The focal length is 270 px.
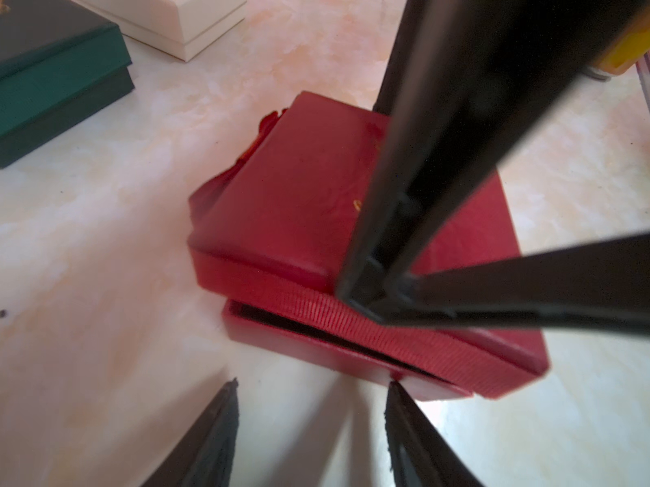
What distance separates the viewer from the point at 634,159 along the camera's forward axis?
0.784ft

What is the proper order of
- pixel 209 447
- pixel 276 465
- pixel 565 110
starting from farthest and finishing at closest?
pixel 565 110 > pixel 276 465 > pixel 209 447

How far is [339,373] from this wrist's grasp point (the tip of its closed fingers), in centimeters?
1.8

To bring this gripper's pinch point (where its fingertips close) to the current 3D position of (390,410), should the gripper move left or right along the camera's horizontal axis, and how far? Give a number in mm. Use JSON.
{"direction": "right", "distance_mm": 25}

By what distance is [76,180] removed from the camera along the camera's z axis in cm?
12.6

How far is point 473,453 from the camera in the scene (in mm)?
108

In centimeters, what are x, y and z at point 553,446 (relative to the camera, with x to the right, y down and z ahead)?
(9.2, 7.7, 11.6)

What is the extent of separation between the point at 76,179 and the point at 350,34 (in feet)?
0.795

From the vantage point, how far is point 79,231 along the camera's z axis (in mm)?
116

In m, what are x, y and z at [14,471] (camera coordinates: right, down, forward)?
(-0.093, 0.064, 0.079)

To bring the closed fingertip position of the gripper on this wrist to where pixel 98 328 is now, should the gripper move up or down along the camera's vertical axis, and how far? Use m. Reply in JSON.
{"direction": "up", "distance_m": 0.018}

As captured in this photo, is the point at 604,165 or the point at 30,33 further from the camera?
the point at 604,165

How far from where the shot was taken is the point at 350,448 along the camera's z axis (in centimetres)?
10.0

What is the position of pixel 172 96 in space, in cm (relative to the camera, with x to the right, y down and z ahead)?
(-9.6, -8.7, 16.6)

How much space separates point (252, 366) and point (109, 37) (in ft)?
0.549

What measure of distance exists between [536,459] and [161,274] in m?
0.166

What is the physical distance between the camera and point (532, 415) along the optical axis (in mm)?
120

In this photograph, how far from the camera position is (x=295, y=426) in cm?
10.0

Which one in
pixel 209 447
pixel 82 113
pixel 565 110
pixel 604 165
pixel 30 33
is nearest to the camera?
pixel 209 447

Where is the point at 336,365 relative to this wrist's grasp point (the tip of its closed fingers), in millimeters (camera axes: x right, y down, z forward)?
(8, -6, 7)

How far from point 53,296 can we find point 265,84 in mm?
166

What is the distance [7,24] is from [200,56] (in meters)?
0.099

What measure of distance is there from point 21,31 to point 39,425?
0.155m

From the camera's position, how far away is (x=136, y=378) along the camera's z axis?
0.316 feet

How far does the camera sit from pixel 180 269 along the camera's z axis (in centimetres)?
11.7

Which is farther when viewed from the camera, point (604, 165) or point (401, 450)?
point (604, 165)

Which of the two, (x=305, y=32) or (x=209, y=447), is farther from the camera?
(x=305, y=32)
